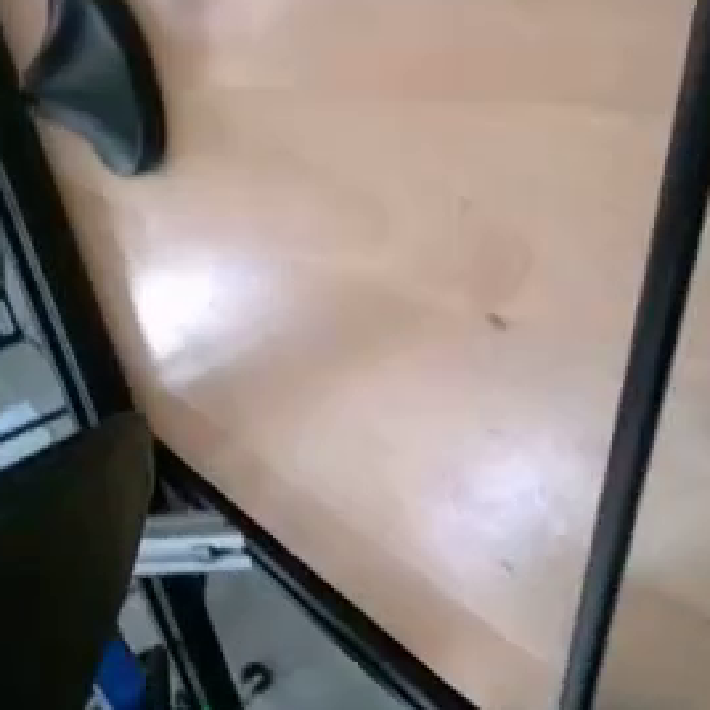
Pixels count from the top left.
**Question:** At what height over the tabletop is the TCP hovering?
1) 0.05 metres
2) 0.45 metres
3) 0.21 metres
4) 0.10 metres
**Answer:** 1

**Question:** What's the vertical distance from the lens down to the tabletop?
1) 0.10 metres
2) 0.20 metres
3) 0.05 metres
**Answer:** 1

